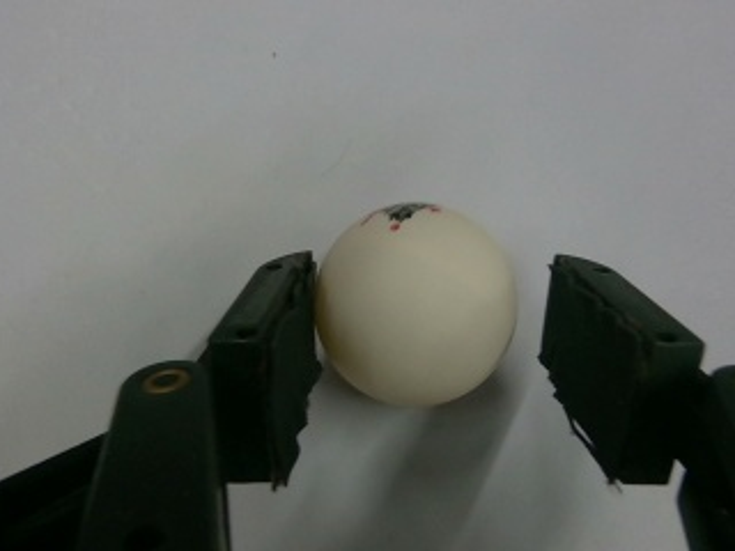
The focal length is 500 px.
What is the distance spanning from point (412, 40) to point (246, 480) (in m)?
0.14

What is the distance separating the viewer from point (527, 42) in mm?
161

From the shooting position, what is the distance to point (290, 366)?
0.250 feet

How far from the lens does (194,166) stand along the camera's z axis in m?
0.14

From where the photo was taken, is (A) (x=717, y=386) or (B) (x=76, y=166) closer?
(A) (x=717, y=386)

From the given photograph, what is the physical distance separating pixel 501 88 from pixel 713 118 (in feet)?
0.22

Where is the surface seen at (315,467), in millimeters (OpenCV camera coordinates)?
(-11, 40, 104)

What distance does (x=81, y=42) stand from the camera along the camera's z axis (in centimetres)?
15.3

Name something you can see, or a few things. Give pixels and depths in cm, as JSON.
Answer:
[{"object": "cream ball", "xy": [416, 304], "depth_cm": 8.2}]

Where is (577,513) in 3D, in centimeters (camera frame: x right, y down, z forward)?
(4.4, 4.9, 10.1)

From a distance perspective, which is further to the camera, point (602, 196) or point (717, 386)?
point (602, 196)

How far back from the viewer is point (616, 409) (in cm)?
7.1

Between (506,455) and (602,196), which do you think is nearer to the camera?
(506,455)

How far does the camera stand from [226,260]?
0.405 ft

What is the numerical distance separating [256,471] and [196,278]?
62 millimetres

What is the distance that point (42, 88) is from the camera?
145 mm

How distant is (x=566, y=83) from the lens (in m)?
0.15

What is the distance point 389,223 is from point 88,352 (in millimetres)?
78
